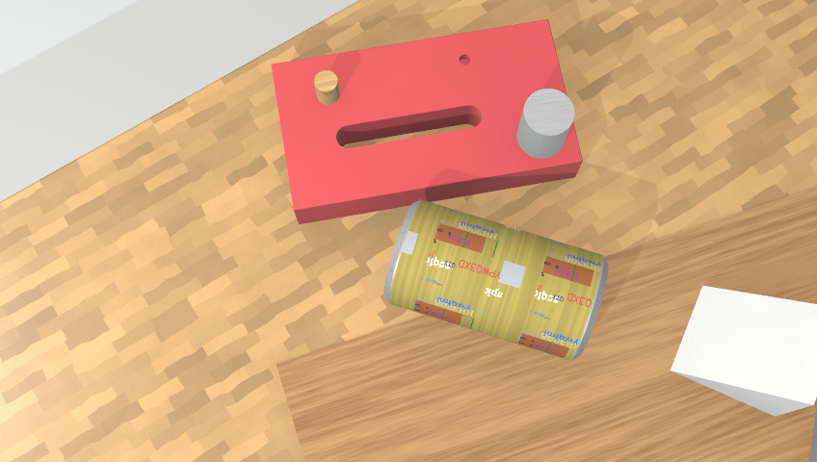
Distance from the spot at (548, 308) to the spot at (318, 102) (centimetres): 20.0cm
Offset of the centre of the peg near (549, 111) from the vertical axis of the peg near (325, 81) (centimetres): 13.8cm
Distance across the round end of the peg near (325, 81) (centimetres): 1.5cm
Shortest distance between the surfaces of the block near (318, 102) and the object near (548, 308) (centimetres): 1.0cm
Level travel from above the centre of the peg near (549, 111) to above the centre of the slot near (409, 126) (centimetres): 8.3cm
